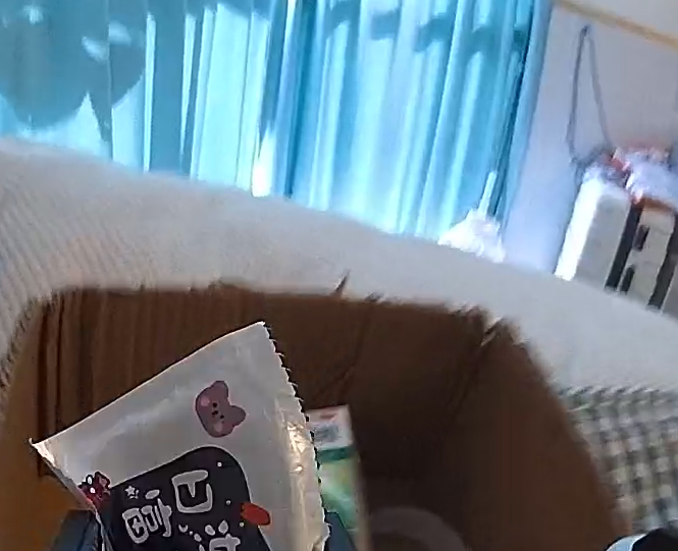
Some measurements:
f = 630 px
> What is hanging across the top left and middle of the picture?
Curtains.
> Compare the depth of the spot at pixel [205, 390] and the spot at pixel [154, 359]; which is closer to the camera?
spot at pixel [205, 390]
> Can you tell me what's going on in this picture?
A white packet with a cartoon animal face and dark printing is held over an open cardboard box, with a pale covered surface and sunlit curtains behind.
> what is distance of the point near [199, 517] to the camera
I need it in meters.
0.099
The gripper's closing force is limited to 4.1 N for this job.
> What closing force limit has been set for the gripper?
The gripper's closing force is limited to 4.1 N.
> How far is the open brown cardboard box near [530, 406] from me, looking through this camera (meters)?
0.325
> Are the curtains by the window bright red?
No, they're light blue.
